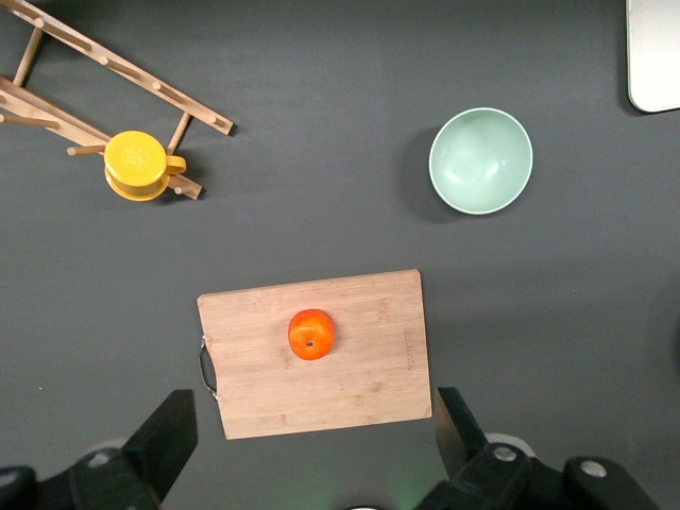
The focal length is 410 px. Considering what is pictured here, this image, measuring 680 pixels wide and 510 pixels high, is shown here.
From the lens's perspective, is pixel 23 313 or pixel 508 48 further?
pixel 23 313

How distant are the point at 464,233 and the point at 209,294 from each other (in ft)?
1.27

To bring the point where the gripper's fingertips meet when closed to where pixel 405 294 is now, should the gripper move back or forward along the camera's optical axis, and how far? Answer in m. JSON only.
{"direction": "forward", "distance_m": 0.443}

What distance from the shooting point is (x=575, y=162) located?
58.6 cm

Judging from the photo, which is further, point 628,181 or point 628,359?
point 628,359

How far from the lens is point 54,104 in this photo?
568mm

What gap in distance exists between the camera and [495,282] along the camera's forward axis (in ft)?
2.03

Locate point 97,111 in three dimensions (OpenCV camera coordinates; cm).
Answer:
(-34.3, -20.7, 56.9)

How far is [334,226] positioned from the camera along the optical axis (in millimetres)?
603

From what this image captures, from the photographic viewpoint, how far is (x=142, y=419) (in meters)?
0.66

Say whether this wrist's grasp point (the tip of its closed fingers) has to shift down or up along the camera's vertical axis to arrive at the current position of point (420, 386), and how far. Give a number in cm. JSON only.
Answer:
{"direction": "down", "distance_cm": 13.4}

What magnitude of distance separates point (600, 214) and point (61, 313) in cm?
82.6

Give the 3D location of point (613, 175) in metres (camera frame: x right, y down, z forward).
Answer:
(0.391, -0.121, 0.590)

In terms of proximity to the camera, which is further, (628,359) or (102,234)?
(628,359)

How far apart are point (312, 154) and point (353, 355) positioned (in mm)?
303

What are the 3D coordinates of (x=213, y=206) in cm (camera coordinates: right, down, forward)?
(-18.9, -7.7, 59.7)

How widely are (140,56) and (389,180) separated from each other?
0.38 metres

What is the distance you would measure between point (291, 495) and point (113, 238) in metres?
0.51

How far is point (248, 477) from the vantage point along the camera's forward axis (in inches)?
26.86

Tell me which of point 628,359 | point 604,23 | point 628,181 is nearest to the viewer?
point 604,23

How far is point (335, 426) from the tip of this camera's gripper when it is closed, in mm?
529

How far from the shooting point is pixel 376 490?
0.69 meters

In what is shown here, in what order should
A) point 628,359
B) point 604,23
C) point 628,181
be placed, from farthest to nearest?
point 628,359, point 628,181, point 604,23

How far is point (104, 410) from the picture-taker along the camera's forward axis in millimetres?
658

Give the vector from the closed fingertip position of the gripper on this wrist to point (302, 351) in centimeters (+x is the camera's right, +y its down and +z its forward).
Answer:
(-4.6, 6.4, 40.3)

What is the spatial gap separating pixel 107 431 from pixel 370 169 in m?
0.59

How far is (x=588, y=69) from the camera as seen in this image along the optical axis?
56.3cm
